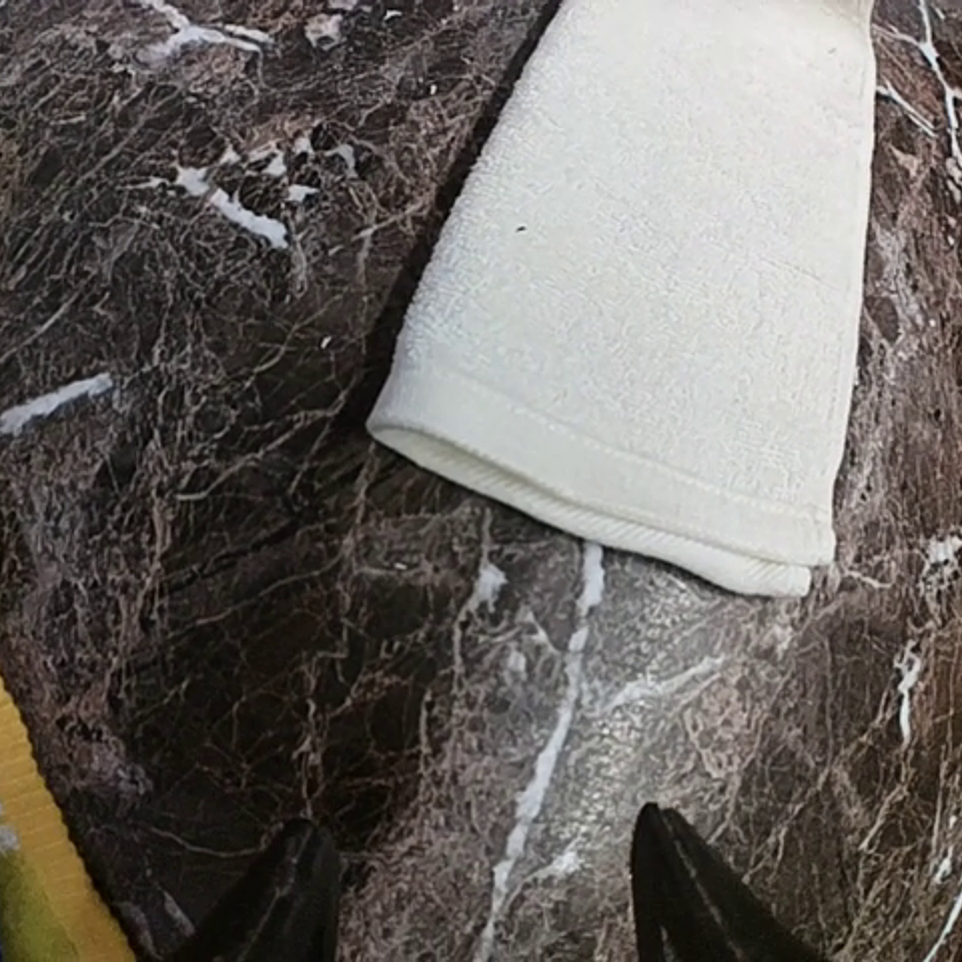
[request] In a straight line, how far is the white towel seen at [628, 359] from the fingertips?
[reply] Around 119 mm, I'd say.
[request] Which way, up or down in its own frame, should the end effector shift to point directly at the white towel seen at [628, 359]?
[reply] It's up in the gripper's frame.
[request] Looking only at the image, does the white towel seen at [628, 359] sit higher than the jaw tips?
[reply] Yes.
